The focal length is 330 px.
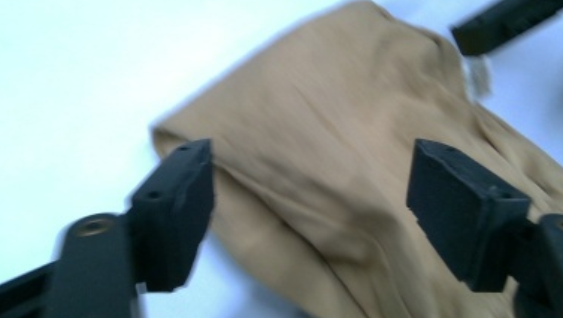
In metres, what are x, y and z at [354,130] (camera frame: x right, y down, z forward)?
(0.040, -0.016, 0.177)

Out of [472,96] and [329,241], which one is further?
[472,96]

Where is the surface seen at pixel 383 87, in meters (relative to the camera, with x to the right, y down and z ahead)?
(0.063, -0.044, 0.199)

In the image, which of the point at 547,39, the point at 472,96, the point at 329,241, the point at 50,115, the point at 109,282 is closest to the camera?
the point at 109,282

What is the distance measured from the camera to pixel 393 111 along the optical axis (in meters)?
0.190

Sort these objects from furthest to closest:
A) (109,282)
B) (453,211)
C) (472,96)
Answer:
(472,96), (453,211), (109,282)

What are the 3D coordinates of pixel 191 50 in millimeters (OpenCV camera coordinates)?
(-58, -71, 212)

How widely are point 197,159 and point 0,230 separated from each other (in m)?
0.119

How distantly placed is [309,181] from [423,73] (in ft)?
0.401

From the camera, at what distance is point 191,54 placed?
0.210m

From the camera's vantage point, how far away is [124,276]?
0.185 ft

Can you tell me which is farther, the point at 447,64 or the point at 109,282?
the point at 447,64

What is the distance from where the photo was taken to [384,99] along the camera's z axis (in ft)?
0.635

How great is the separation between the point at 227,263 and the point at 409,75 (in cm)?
16.0

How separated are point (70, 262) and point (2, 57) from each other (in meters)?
0.199

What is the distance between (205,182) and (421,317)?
0.100 m

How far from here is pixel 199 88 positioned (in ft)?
0.644

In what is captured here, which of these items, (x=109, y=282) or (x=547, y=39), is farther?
(x=547, y=39)

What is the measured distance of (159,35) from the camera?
21.6 centimetres

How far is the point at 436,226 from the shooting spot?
83 millimetres

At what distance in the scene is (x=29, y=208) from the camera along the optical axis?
0.491 ft

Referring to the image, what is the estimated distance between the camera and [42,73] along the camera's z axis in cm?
19.0

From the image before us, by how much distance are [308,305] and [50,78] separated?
0.188 meters
